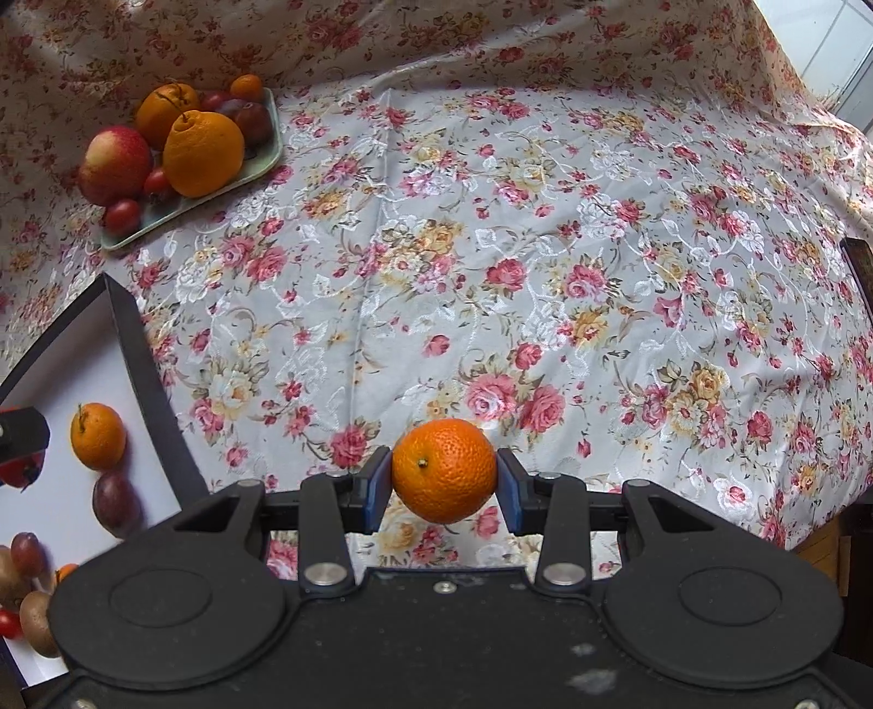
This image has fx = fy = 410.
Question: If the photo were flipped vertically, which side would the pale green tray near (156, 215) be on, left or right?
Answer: Left.

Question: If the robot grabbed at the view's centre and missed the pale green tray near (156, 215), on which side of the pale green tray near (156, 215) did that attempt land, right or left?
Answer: Right.

